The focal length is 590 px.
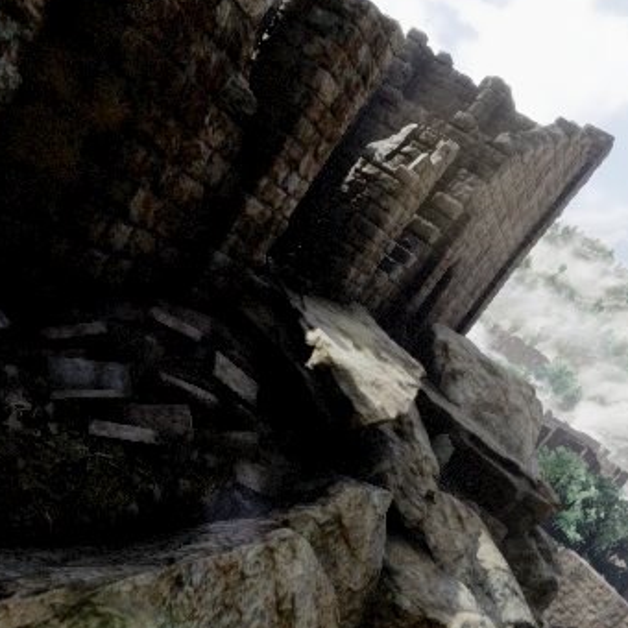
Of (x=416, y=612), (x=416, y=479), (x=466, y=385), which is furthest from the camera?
(x=466, y=385)

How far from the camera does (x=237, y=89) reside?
8.32m

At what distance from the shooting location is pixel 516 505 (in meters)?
17.0

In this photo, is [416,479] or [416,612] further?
[416,479]

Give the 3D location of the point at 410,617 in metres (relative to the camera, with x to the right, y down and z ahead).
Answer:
(1.43, 4.46, 8.03)

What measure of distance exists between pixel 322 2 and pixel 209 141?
2699 millimetres

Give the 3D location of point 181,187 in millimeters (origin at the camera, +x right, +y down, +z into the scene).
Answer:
(-1824, -1648, 8532)

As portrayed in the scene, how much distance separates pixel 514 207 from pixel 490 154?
15.1ft

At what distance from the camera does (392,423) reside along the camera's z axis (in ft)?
42.8

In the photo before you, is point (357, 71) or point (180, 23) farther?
point (357, 71)

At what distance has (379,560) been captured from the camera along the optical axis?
27.9 ft

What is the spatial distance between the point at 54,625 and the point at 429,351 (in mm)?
15706

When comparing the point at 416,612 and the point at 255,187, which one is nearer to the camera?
the point at 416,612

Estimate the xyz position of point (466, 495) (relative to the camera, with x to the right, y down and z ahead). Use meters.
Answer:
(4.29, 5.18, 16.04)

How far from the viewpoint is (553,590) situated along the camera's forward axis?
1837cm

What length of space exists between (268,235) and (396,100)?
11439 mm

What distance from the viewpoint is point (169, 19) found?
699 centimetres

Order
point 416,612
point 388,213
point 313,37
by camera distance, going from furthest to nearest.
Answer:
point 388,213
point 313,37
point 416,612

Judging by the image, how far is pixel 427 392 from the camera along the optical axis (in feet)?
54.8

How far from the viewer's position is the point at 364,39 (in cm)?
937

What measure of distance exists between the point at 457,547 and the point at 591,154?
21.0m

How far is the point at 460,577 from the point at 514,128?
22753 mm

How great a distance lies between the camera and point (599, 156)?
26.1 m
